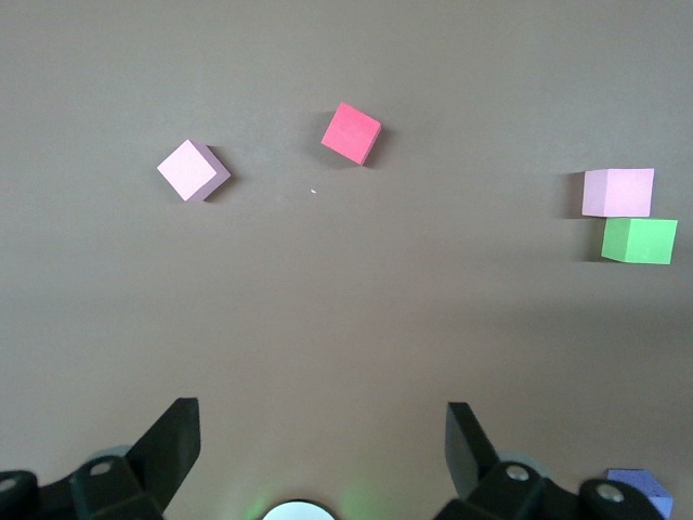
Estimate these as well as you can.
Along the viewing direction, how far away is point (646,430), in cm? Format: JSON
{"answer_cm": 66.7}

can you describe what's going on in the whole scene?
a few colored blocks are spread out on a plain grey surface, including a bright pinkish red one, a green one, a bluish purple one and two pale lavender-pink ones. the green block sits right by one of the pale ones on the right side. two black gripper fingers show at the bottom of the view, with a bright white round shape between them at the edge.

Between the red block seen at (351,133) and point (152,472), which is nearer the lens? Format: JSON
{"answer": "point (152,472)"}

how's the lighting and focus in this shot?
soft, a bit dim, fairly sharp

Less than 30 centimeters from the camera: is that where point (541,367) is? Format: JSON
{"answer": false}

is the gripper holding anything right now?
no, nothing between the fingers

